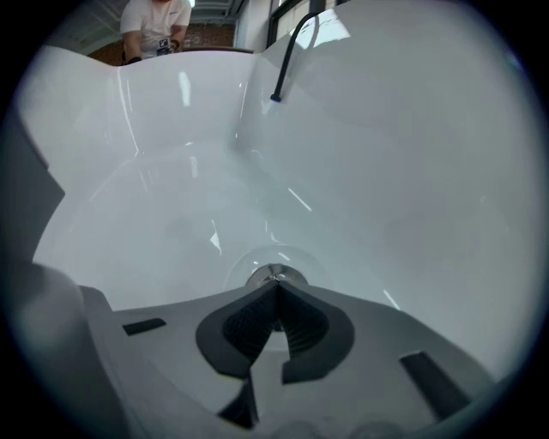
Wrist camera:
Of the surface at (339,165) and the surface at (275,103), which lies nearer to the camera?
It's the surface at (339,165).
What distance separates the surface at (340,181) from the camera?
Around 22 centimetres.
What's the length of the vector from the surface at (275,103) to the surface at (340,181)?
Roughly 25 centimetres in a straight line.
